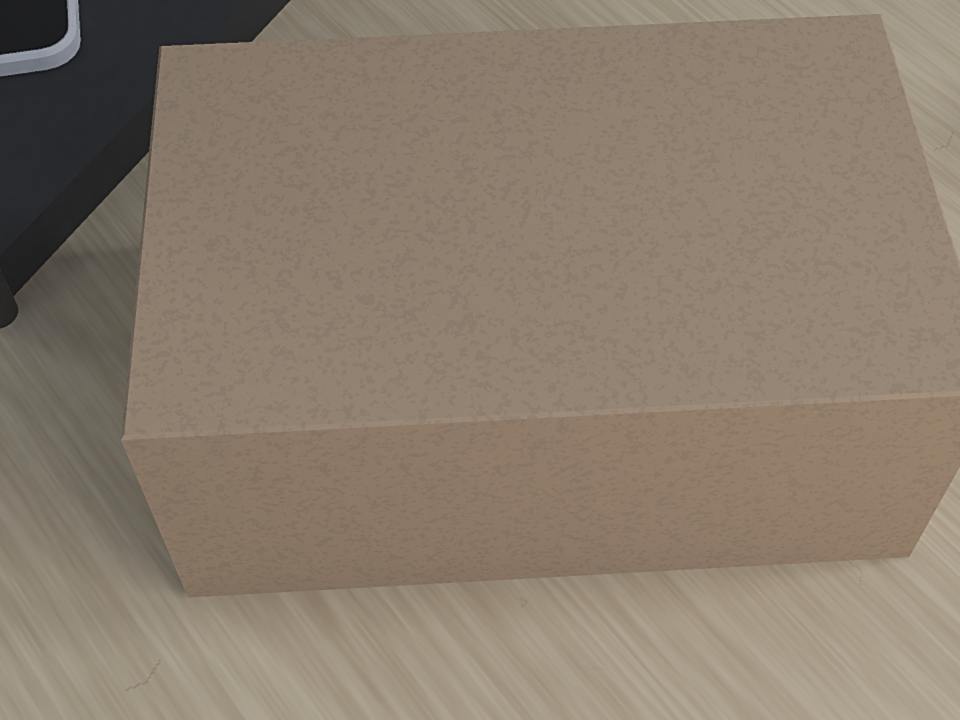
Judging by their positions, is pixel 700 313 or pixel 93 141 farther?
pixel 93 141

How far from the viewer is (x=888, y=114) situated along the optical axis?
0.336m

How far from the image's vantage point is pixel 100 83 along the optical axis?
0.428 m

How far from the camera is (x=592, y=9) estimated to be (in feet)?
1.543

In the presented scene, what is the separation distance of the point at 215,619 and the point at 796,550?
5.72 inches

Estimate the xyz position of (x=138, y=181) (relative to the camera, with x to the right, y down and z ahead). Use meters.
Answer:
(-0.104, -0.054, 0.429)

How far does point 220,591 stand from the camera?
350mm

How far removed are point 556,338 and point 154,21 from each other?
21.3 centimetres

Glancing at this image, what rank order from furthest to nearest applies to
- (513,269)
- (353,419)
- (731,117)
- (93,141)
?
1. (93,141)
2. (731,117)
3. (513,269)
4. (353,419)

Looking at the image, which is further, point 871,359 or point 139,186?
point 139,186

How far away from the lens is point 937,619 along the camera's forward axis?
348mm

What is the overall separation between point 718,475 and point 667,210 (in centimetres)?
6.1

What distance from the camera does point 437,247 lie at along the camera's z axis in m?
0.314

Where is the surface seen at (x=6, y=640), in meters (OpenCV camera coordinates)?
(-0.117, 0.069, 0.346)

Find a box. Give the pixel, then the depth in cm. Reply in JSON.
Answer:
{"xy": [540, 306], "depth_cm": 30.5}

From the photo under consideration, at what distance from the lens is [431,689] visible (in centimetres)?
33.9

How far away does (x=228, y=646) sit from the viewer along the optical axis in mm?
345
